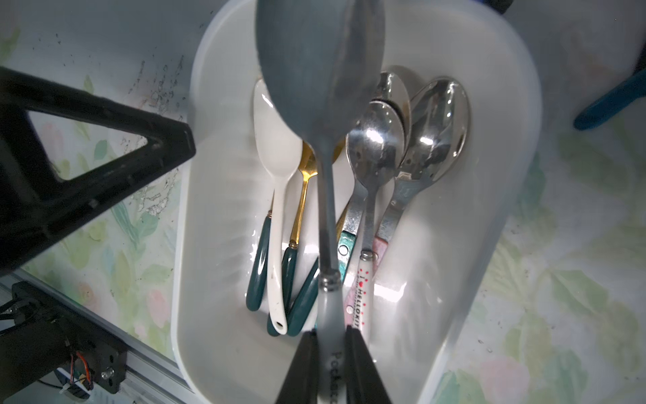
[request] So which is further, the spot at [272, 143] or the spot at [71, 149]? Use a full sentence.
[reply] Between the spot at [272, 143] and the spot at [71, 149], the object deeper in the scene is the spot at [71, 149].
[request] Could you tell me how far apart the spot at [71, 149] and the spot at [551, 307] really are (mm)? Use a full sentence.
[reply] distance from the spot at [71, 149] to the spot at [551, 307] is roughly 468mm
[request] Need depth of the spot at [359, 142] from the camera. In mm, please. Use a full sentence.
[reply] The estimated depth of the spot at [359, 142] from the camera is 136mm.
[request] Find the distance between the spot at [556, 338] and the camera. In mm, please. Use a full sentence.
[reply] The camera is separated from the spot at [556, 338] by 154mm.
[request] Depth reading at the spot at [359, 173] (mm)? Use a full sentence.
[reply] From where the picture was taken, the spot at [359, 173] is about 143mm away.
